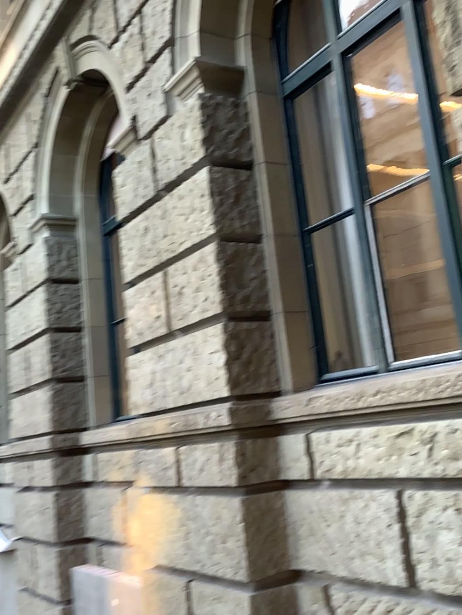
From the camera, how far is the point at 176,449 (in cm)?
477

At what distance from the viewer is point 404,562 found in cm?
352

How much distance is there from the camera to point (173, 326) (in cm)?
481

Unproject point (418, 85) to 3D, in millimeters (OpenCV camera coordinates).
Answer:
(994, -1176, 3727)

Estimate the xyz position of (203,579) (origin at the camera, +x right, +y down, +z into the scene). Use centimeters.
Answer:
(-16, 165, 457)

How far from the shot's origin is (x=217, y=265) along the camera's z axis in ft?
14.6

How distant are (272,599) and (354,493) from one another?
84cm

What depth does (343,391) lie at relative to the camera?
3.80m

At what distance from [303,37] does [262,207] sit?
1.25 m

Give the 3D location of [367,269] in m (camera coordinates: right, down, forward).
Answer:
(0.79, -0.22, 4.18)

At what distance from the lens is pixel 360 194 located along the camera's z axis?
4218mm

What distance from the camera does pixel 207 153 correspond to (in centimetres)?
462

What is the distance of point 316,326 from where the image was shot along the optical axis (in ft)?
15.2

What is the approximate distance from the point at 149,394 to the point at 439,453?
2.27 meters

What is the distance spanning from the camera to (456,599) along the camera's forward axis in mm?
3222

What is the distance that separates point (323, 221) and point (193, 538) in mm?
2152
